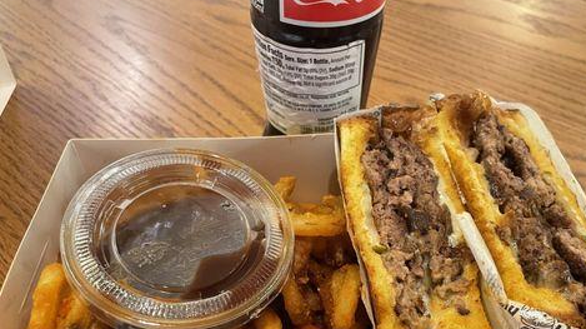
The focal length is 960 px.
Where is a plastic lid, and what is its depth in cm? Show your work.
Pixel: (178, 244)
Opposite edges: (60, 244), (293, 244)
Span in the image = 293 − 60 = 233 px
Actual span ≈ 7.7 cm
Depth = focal length × actual span / span in the image = 960 × 7.7 / 233 = 31.7 cm
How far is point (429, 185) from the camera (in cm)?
33.6
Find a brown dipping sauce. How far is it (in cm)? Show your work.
Pixel: (185, 242)
Opposite edges: (108, 244), (264, 240)
Span in the image = √((264 − 108)² + (244 − 240)²) = 156 px
Actual span ≈ 5.2 cm
Depth = focal length × actual span / span in the image = 960 × 5.2 / 156 = 32.0 cm
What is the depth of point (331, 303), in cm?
32.1
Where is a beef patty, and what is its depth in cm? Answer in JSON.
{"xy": [414, 230], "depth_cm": 32.9}
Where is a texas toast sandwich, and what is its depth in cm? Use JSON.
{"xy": [410, 239], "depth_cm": 32.7}
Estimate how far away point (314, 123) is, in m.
0.366
